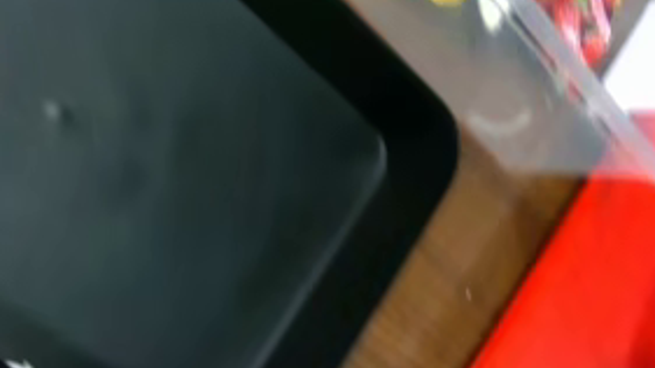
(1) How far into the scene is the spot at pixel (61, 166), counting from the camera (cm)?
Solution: 27.1 centimeters
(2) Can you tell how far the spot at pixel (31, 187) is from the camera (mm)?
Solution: 266 millimeters
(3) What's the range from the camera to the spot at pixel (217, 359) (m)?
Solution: 0.298 meters
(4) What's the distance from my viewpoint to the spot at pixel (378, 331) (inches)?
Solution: 13.4 inches
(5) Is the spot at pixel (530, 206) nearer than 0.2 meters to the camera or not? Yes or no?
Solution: no
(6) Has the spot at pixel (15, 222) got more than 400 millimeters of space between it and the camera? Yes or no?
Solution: no
